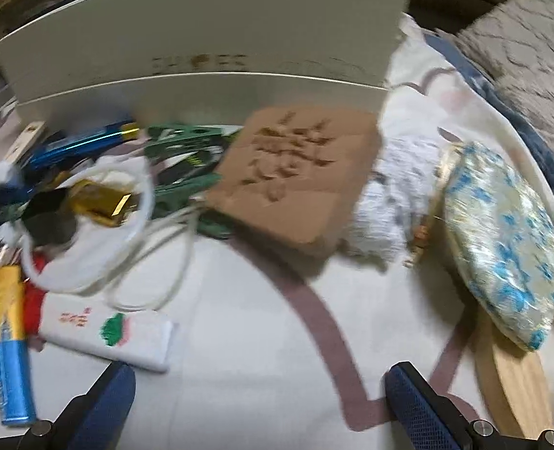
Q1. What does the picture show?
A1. A gripper's two fingers reach toward a cluttered white patterned cloth holding a brown block with a raised design, lighters, a pale cord and other small items.

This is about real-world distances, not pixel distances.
Q2. Any idea how far pixel (164, 139) is from pixel (375, 419)?
A2. The distance is about 181 mm.

Q3. If you stretched a string from pixel (45, 428) straight to pixel (106, 225), how long would it be?
A3. 110 mm or so.

Q4. Give the depth of the carved wooden tile at (299, 178) relative to the camera.
A4. It's 118 mm away.

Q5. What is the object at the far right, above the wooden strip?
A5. A shiny, blue-and-white patterned object

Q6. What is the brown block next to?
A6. The brown block is next to a crumpled white, fluffy-looking item on its right.

Q7. Can you estimate how far the carved wooden tile at (299, 178) is from pixel (181, 415)?
A7. That's roughly 101 mm.

